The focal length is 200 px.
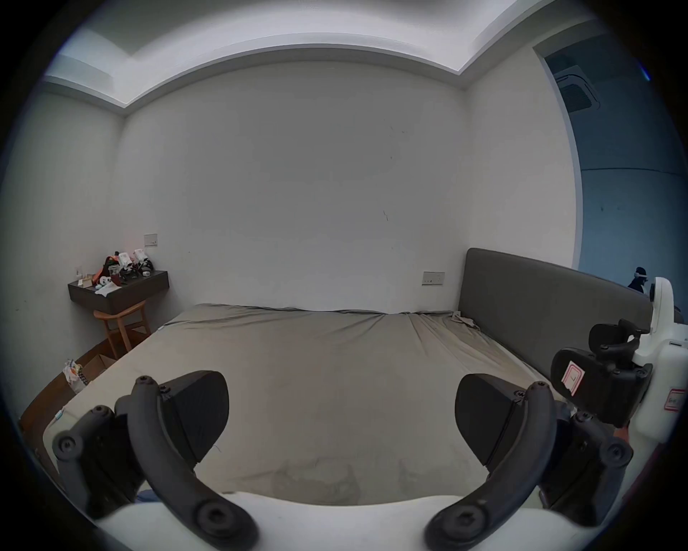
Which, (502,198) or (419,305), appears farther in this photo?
(419,305)

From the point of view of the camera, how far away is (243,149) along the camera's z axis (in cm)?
106.0

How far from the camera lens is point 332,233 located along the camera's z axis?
4.063ft

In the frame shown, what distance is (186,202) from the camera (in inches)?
43.06

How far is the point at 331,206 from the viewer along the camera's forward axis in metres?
1.200

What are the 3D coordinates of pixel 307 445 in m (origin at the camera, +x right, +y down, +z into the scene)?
(-0.098, 0.451, 0.416)

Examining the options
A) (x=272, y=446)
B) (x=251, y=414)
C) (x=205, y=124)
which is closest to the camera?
(x=272, y=446)

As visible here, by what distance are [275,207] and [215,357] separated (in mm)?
908

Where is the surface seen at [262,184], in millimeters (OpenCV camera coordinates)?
(-510, -577, 1129)

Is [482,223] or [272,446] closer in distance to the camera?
[272,446]

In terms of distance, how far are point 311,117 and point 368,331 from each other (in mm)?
1381

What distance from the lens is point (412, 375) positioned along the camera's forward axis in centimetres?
73.1

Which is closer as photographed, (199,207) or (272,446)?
(272,446)

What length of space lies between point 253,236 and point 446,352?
1292 millimetres

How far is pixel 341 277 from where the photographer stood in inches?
51.47

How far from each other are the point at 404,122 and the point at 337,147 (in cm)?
51.2

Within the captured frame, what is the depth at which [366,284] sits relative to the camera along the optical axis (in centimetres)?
133.1

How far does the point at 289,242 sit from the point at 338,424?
40.40 inches

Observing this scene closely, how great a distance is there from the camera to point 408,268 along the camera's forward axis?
1328mm

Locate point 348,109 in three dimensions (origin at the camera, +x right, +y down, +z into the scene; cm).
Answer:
(2.5, -110.2, 105.2)

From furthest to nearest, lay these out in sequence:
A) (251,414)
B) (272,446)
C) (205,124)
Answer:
(205,124) > (251,414) > (272,446)

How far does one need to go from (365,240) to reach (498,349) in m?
1.028

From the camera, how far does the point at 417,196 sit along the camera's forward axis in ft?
4.014
